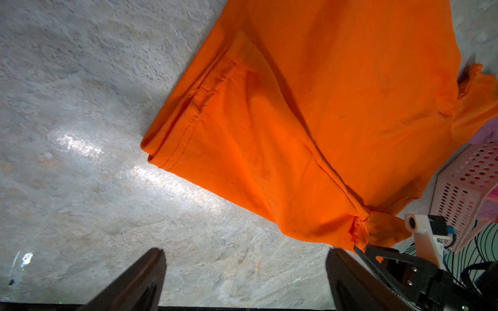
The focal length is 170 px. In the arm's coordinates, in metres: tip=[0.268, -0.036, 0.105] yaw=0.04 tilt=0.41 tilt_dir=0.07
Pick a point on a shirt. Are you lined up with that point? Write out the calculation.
Shirt: pixel (310, 108)
Where the gripper would land: (208, 172)
Gap right in the image ~ 0.113 m
Gap up in the image ~ 0.050 m
Image right, in the arm's axes = (cos(yaw), sin(yaw)) = (cos(0.04), sin(0.04)) = (0.999, 0.040)
Image up, in the arm's axes = (-sin(yaw), cos(yaw)) = (-0.040, 0.999)
Move = gap right * image right + gap up * image up = 0.113 * (0.999, 0.040) + 0.050 * (-0.040, 0.999) = (0.111, 0.054) m
Goal = tip + move = (0.268, -0.036) + (0.111, 0.054) = (0.379, 0.018) m
Length of the move = sqrt(0.111**2 + 0.054**2) = 0.123 m
Lined up (within 0.02 m)? 0.123 >= 0.02, so no
